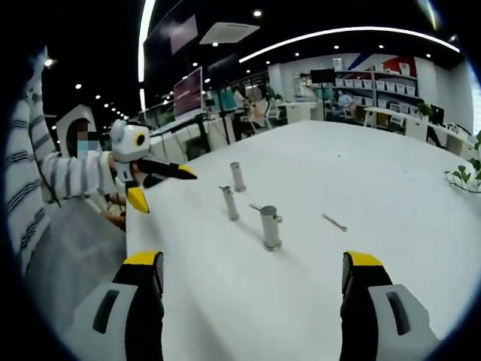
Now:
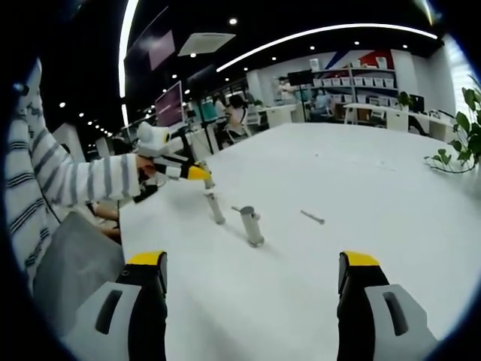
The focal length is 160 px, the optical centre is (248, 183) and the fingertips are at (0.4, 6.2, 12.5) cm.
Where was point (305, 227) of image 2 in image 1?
[327, 234]
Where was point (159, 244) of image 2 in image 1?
[166, 236]
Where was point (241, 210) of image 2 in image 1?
[261, 210]
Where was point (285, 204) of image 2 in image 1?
[307, 205]
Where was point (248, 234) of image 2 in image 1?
[265, 236]
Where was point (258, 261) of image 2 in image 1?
[273, 265]
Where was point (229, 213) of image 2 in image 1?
[246, 210]
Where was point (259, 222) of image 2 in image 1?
[280, 225]
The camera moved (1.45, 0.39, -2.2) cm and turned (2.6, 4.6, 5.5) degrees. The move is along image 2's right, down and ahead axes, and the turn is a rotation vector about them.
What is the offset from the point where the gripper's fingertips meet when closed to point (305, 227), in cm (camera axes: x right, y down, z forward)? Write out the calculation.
Match in image 1: (327, 234)
Lens distortion: too large to triangulate
Estimated depth ~ 23.6 cm
Right of the camera ~ 9.2 cm
Down from the camera ~ 7.0 cm
From the fingertips = (right, down, depth) - fingertips = (9.2, 7.0, 23.6) - (0.4, 6.2, 12.5) = (8.8, 0.8, 11.1) cm
Between the fingers? no
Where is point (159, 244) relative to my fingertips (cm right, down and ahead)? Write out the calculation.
Match in image 1: (166, 236)
Lens distortion: too large to triangulate
Estimated depth ~ 26.8 cm
Right of the camera ~ -17.7 cm
Down from the camera ~ 12.1 cm
From the fingertips = (right, down, depth) - fingertips = (-17.7, 12.1, 26.8) - (0.4, 6.2, 12.5) = (-18.1, 5.9, 14.3) cm
Between the fingers? no
